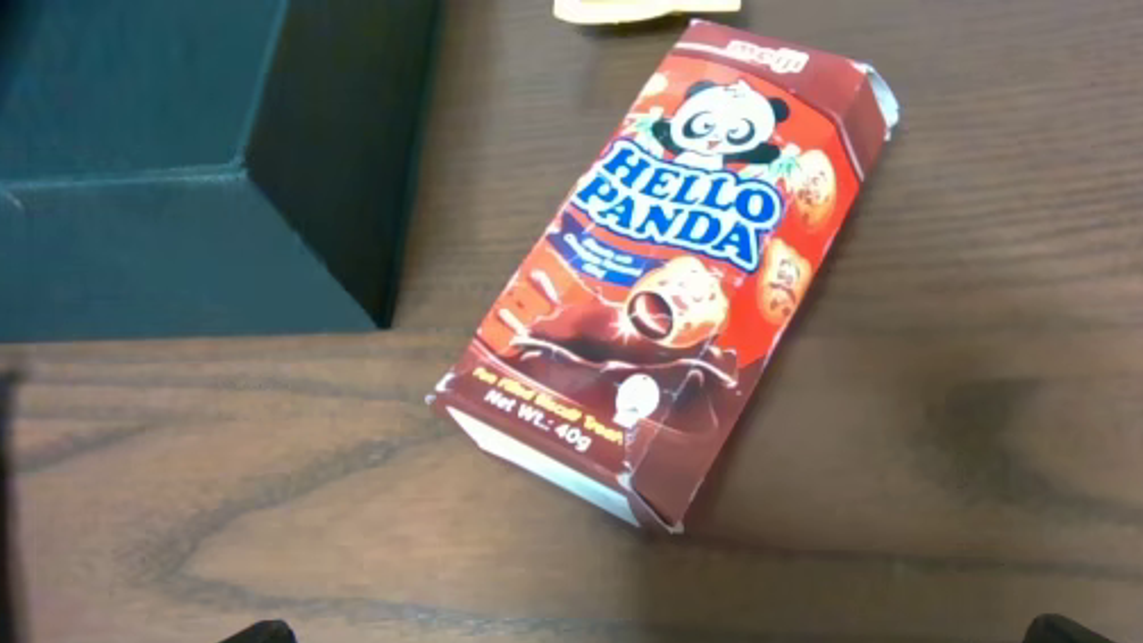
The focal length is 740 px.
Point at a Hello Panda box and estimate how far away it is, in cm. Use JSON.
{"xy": [596, 387], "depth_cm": 17.7}
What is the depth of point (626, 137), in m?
0.210
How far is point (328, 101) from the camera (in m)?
0.205
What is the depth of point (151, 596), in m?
0.210
